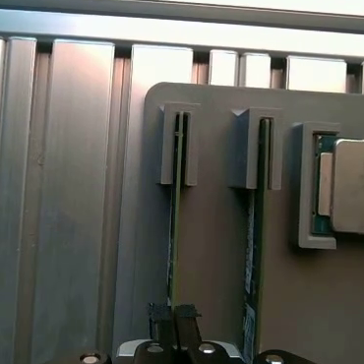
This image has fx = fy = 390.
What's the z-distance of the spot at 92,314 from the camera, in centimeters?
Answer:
19.1 centimeters.
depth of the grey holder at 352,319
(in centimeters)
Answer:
19.4 centimeters.
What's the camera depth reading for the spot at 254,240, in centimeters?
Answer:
17.5 centimeters.
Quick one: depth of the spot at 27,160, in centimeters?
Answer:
18.9 centimeters.
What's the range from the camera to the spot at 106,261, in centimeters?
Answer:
19.2 centimeters.
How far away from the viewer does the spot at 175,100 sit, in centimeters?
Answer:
18.8 centimeters.
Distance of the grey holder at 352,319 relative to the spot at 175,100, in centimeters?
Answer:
13.6 centimeters.
